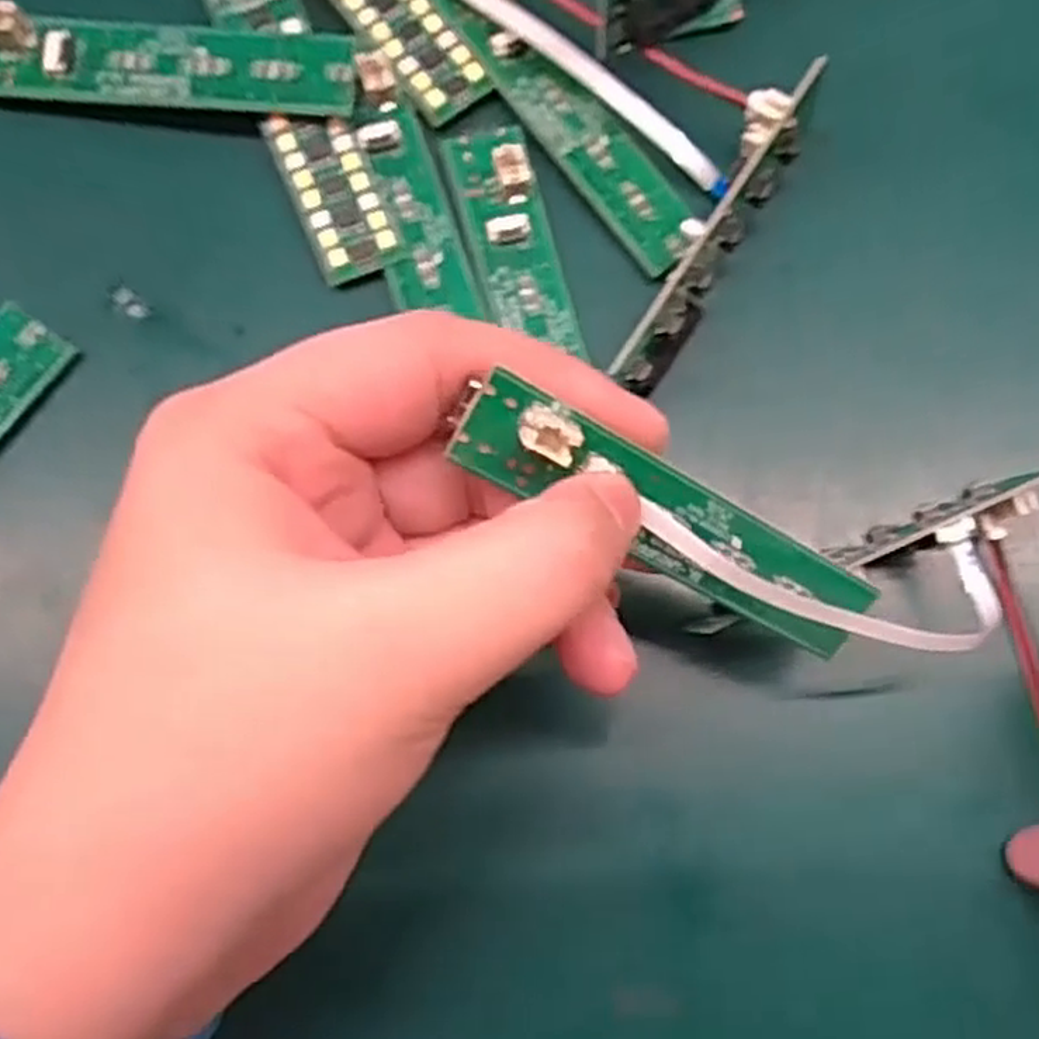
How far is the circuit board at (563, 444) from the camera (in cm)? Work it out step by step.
Endpoints: (461, 414), (848, 633)
True size ~ 7.8 cm
Size in pixels = sqrt((848 - 461)**2 + (633 - 414)**2) = 445 px
Focal length ~ 980 px
Depth = focal length * true size / size in pixels = 980 * 7.8 / 445 = 17.2 cm
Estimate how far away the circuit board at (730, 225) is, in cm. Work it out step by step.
Endpoints: (823, 55), (628, 390)
True size ~ 8.2 cm
Size in pixels = sqrt((823 - 628)**2 + (390 - 55)**2) = 388 px
Depth = focal length * true size / size in pixels = 980 * 8.2 / 388 = 20.7 cm
